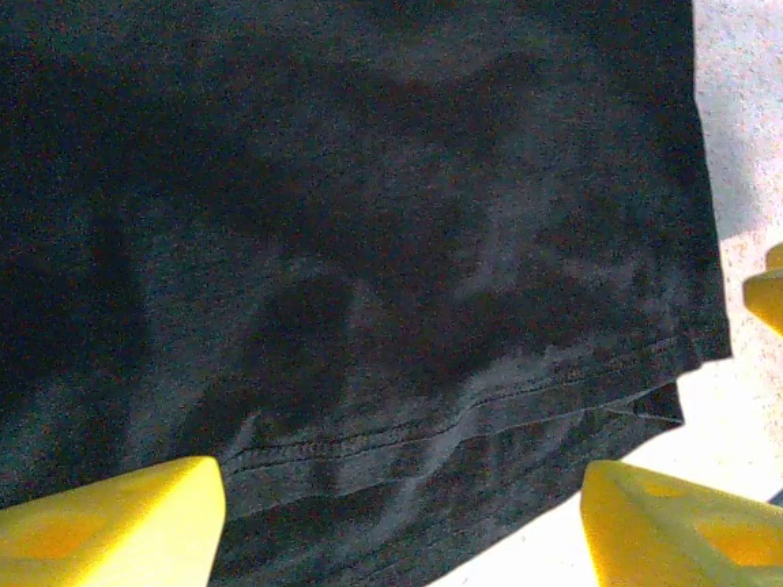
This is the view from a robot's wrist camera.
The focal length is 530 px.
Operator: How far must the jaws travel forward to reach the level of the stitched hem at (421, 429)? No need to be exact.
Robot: 82 mm.
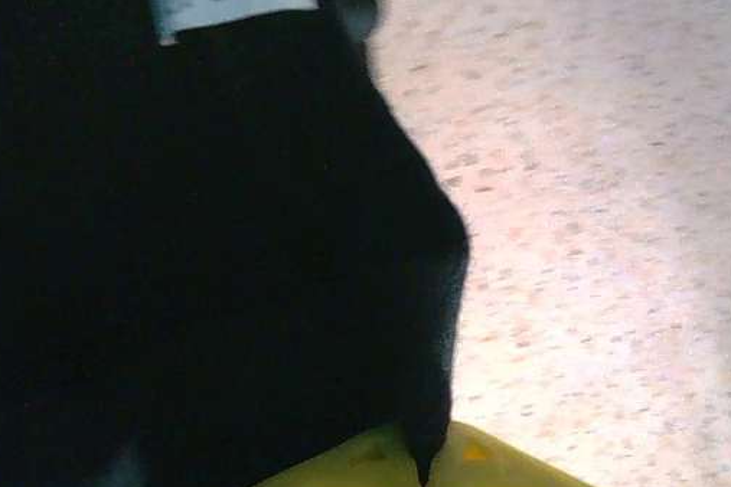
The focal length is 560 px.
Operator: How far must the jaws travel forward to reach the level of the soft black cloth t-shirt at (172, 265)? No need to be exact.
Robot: 37 mm.
